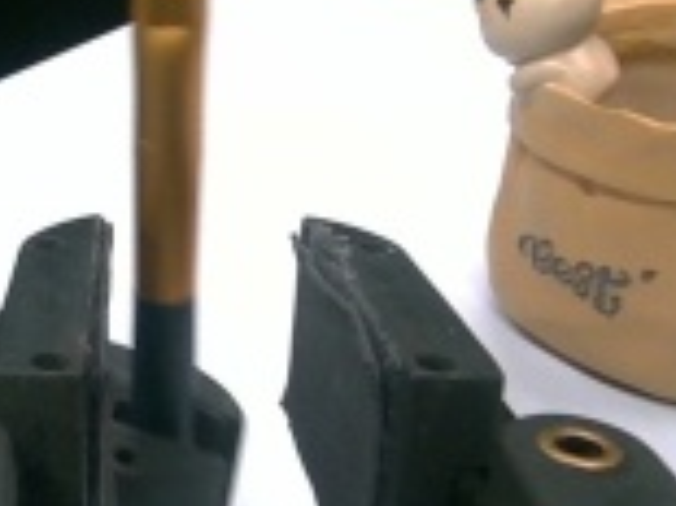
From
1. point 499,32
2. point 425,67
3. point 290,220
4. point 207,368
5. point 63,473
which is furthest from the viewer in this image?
point 425,67

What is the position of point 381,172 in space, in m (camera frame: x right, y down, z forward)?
(0.014, -0.031, 0.374)

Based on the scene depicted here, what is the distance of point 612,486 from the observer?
7.2cm

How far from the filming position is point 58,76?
493mm

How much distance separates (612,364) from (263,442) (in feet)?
0.294

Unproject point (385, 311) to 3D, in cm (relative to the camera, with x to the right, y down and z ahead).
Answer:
(0.4, 0.6, 9.1)

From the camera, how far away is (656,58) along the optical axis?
27.7cm

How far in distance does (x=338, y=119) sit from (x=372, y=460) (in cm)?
33.9

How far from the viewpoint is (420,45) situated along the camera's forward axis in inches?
18.70

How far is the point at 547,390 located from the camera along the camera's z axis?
26.5 centimetres

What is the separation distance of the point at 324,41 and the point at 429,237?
193 millimetres

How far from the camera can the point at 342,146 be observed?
394mm

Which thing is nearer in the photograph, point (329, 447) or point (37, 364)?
point (37, 364)

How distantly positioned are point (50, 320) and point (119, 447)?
0.035 meters

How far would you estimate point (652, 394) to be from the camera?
0.255 metres

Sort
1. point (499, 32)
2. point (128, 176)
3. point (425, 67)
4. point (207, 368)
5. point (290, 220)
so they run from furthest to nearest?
point (425, 67) > point (128, 176) > point (290, 220) > point (207, 368) > point (499, 32)

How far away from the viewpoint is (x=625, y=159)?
0.227m

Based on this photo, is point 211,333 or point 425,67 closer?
point 211,333

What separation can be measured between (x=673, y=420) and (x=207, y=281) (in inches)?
5.71

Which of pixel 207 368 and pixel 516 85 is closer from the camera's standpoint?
pixel 516 85

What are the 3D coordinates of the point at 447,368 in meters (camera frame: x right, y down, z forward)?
(0.009, 0.010, 0.083)

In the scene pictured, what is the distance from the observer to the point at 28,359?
74 millimetres

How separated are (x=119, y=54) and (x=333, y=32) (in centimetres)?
11.5
